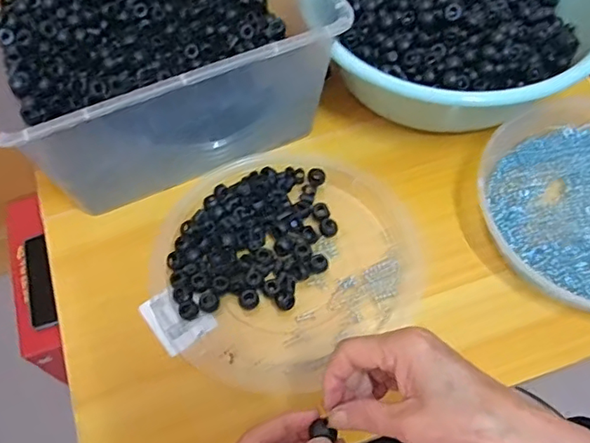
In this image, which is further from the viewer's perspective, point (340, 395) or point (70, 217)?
point (70, 217)

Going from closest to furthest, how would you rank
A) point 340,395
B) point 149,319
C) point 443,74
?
point 340,395 → point 149,319 → point 443,74

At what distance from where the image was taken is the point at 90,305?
1.509ft

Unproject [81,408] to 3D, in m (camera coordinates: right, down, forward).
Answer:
(-0.171, 0.151, 0.413)

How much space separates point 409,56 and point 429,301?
0.235 meters

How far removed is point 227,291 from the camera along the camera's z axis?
467 mm

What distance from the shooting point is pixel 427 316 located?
452 millimetres

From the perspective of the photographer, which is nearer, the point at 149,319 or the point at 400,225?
the point at 149,319

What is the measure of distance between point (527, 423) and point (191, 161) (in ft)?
1.218

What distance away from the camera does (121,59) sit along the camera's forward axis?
548 millimetres

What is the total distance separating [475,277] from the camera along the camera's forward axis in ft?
1.566

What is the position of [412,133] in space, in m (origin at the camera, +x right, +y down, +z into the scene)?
(0.122, -0.089, 0.564)

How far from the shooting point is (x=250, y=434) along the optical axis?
12.69 inches

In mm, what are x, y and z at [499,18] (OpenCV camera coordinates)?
(195, -190, 532)

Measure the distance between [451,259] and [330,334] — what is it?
5.42 inches

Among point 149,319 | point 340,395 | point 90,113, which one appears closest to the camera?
point 340,395

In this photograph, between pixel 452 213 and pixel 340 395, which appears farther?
pixel 452 213

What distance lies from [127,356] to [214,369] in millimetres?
77

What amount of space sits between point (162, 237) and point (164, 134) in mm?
95

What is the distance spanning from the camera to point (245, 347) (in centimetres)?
44.6

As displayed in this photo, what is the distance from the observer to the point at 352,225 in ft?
1.664

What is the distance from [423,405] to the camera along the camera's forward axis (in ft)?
0.935

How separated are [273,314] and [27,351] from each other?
0.502 m
